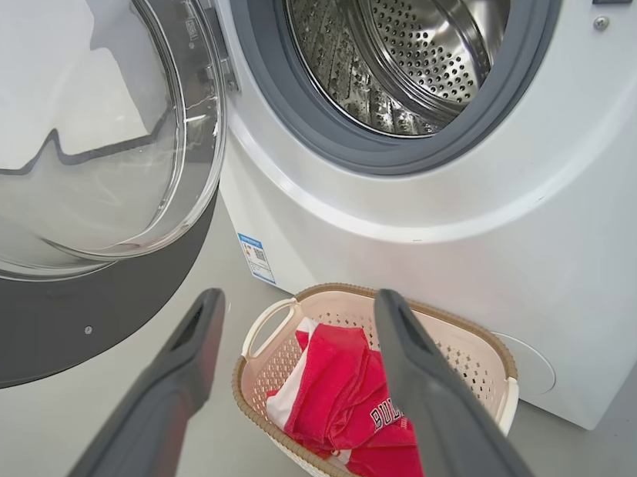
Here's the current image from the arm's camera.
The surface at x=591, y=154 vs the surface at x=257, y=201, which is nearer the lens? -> the surface at x=591, y=154
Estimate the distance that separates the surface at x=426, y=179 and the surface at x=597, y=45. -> about 177 mm
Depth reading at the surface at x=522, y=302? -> about 400 mm
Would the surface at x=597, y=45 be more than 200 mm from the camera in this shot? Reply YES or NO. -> YES
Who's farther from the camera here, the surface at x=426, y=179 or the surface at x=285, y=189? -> the surface at x=285, y=189
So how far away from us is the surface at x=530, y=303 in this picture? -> about 395 mm
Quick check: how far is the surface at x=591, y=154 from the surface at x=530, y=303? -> about 165 mm
